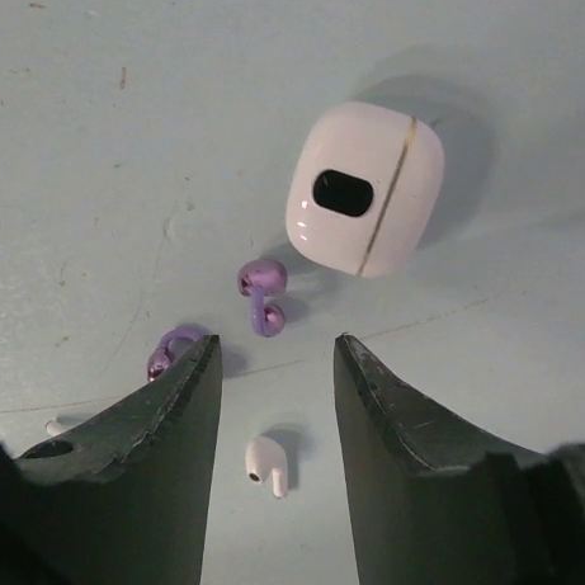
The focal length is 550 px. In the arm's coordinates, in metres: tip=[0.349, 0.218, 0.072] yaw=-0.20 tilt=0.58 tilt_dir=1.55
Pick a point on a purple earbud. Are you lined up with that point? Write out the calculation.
Purple earbud: at (260, 277)
Where the gripper would land: (295, 281)
Error right in the picture ≈ -0.011 m
Error up in the picture ≈ 0.005 m
Picture right, in the arm's axes = (cos(yaw), sin(yaw)) = (cos(-0.20), sin(-0.20)) = (0.980, -0.199)
Picture up, in the arm's axes = (-sin(yaw), cos(yaw)) = (0.199, 0.980)
Move = error right * picture right + error up * picture up = -0.011 * (0.980, -0.199) + 0.005 * (0.199, 0.980) = (-0.010, 0.007) m
Target = tip + move = (0.349, 0.218) + (-0.010, 0.007) = (0.339, 0.225) m
Length of the move = sqrt((-0.010)^2 + 0.007^2) = 0.012 m
Lined up (within 0.02 m)? 0.012 < 0.02, so yes
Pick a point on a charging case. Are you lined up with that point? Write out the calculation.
Charging case: at (366, 185)
Where the gripper would land: (295, 281)
Error right in the picture ≈ 0.024 m
Error up in the picture ≈ 0.039 m
Picture right, in the arm's axes = (cos(yaw), sin(yaw)) = (cos(-0.20), sin(-0.20)) = (0.980, -0.199)
Picture up, in the arm's axes = (-sin(yaw), cos(yaw)) = (0.199, 0.980)
Move = error right * picture right + error up * picture up = 0.024 * (0.980, -0.199) + 0.039 * (0.199, 0.980) = (0.031, 0.033) m
Target = tip + move = (0.349, 0.218) + (0.031, 0.033) = (0.380, 0.251) m
Length of the move = sqrt(0.031^2 + 0.033^2) = 0.045 m
Lined up (within 0.02 m)? 0.045 >= 0.02, so no
